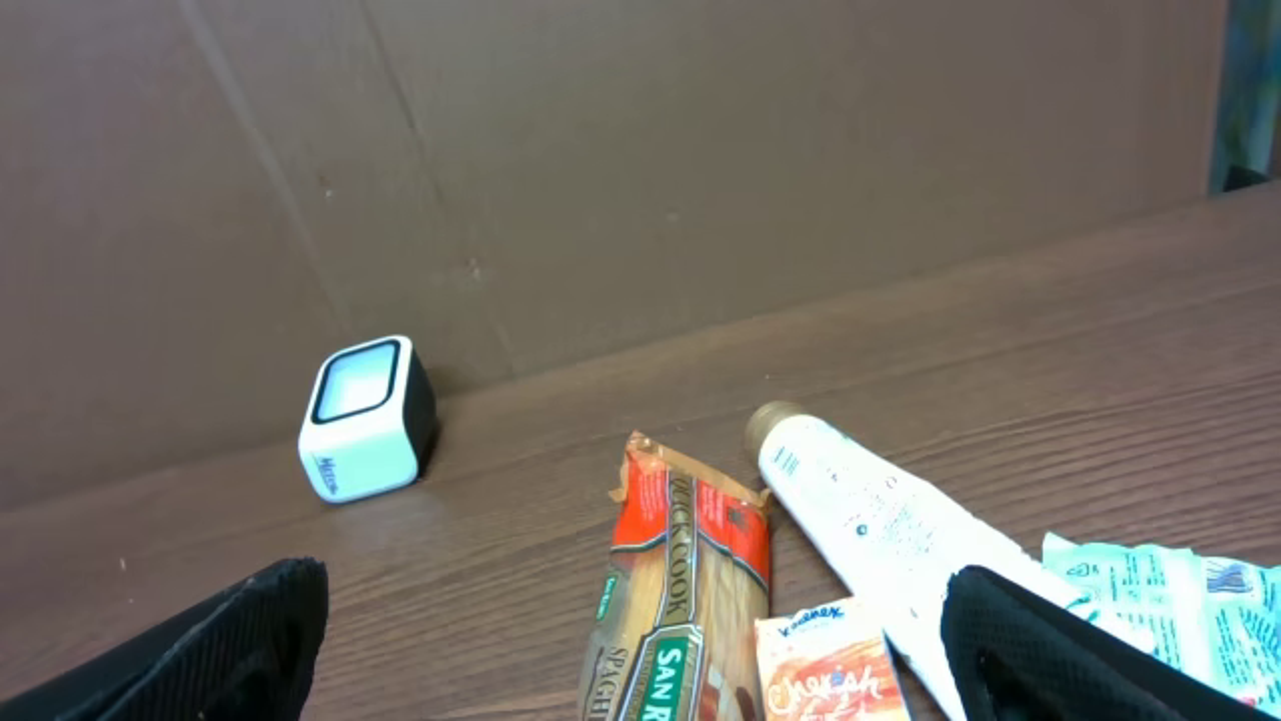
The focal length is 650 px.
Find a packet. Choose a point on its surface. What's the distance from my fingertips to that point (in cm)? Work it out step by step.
Where the fingertips would meet: pixel (633, 596), depth: about 9.5 cm
Packet: pixel (669, 667), depth: about 23.4 cm
Ahead = object depth - fingertip depth = 23.4 - 9.5 = 13.9 cm
Right of the fingertips: about 1.3 cm
Down from the fingertips: about 7.7 cm
Distance = sqrt(ahead^2 + right^2 + down^2) = sqrt(13.9^2 + 1.3^2 + 7.7^2) = 15.9 cm
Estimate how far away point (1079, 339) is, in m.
0.447
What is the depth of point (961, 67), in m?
0.549
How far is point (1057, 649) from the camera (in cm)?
6.9
